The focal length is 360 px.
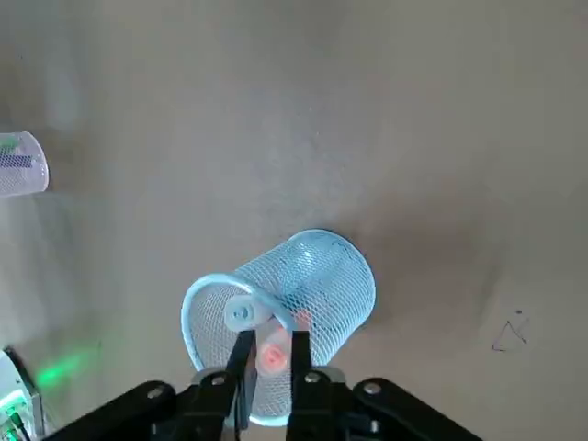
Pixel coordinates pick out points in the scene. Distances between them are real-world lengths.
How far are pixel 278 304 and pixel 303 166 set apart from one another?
0.359ft

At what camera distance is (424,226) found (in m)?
0.21

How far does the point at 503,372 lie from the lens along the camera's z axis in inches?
8.34

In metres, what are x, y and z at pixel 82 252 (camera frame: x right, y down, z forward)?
(-0.287, 0.041, 0.477)

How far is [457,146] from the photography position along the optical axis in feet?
0.63

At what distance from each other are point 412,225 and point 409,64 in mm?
92

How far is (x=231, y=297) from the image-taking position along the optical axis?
182 mm

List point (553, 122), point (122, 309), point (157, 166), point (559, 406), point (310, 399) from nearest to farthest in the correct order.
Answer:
point (310, 399) → point (553, 122) → point (559, 406) → point (157, 166) → point (122, 309)

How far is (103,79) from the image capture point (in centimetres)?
34.9

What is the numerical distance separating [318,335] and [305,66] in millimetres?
165

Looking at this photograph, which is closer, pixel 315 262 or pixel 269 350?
pixel 269 350

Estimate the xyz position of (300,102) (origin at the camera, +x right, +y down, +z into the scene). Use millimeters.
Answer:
(4, -80, 236)

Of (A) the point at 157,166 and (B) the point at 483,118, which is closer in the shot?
(B) the point at 483,118

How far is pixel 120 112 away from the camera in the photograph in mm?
347

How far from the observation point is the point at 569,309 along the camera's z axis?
0.604 feet

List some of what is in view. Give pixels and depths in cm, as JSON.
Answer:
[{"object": "little hand-drawn triangle", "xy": [510, 336], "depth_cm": 20.4}]

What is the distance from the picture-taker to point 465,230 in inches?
7.93

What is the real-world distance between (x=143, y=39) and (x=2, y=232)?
1.787 feet
